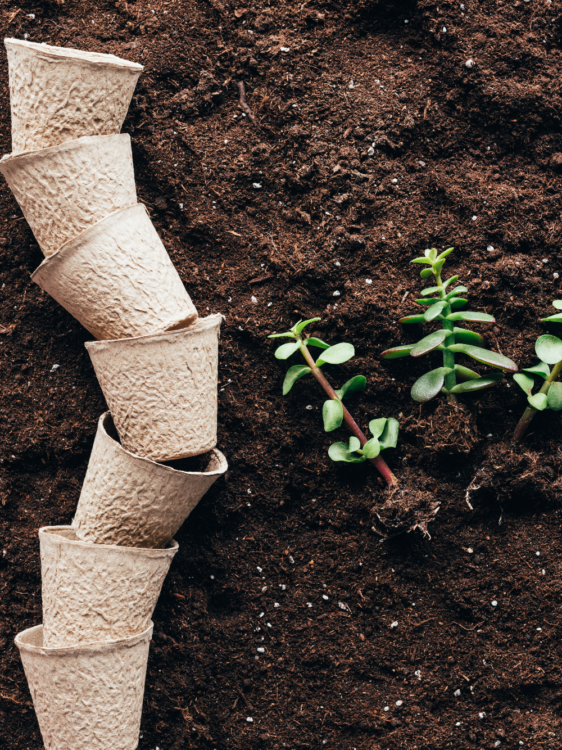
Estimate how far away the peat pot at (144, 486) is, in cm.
85.4
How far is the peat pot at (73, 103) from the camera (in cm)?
84.9
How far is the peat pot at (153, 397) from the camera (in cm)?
85.1
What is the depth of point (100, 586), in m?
0.849
